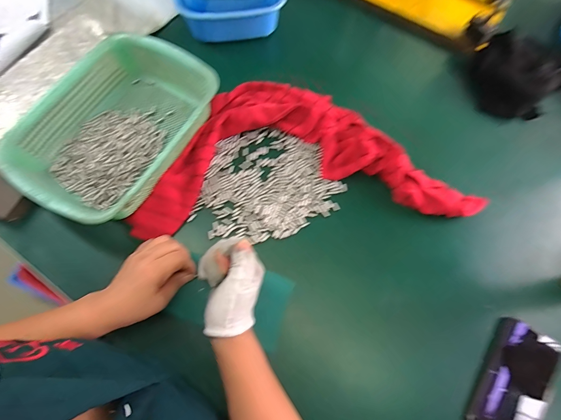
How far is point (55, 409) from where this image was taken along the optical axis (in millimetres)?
202

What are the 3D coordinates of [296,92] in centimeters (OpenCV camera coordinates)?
(2.8, -20.7, 53.8)

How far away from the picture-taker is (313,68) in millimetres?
723

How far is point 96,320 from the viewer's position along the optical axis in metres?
0.368

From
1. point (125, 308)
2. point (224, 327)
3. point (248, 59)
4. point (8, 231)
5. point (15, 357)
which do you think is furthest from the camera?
point (248, 59)

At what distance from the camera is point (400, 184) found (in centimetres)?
47.6

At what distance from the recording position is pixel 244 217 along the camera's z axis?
18.89 inches

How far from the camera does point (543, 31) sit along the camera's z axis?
703 mm

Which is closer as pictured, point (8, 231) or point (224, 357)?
point (224, 357)

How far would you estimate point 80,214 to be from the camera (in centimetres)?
38.4

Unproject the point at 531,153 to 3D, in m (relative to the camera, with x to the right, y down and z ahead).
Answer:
(0.450, -0.101, 0.551)

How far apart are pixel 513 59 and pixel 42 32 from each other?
87.5 centimetres

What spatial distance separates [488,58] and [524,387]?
1.842ft

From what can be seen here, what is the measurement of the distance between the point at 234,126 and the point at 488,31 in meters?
0.510

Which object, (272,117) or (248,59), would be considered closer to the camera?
(272,117)

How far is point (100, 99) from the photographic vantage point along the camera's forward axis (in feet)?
1.690

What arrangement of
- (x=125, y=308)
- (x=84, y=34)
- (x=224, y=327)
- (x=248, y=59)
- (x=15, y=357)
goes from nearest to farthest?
1. (x=15, y=357)
2. (x=224, y=327)
3. (x=125, y=308)
4. (x=84, y=34)
5. (x=248, y=59)

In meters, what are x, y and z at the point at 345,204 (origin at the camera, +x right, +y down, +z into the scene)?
(0.105, -0.009, 0.498)

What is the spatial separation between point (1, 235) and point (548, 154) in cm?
91.0

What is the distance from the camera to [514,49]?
0.579m

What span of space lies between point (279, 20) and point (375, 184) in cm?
39.3

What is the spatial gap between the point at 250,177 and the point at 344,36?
465 mm

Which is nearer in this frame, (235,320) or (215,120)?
(235,320)
